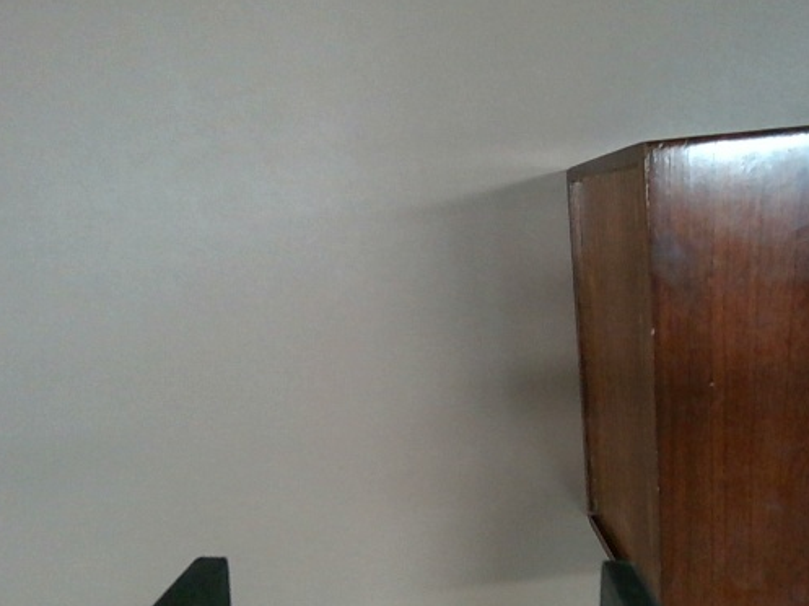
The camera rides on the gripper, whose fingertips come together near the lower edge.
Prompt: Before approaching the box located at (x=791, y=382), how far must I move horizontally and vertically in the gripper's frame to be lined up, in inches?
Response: right 8.9 in, up 1.0 in

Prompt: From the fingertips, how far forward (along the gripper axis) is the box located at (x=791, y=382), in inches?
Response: 9.5 in

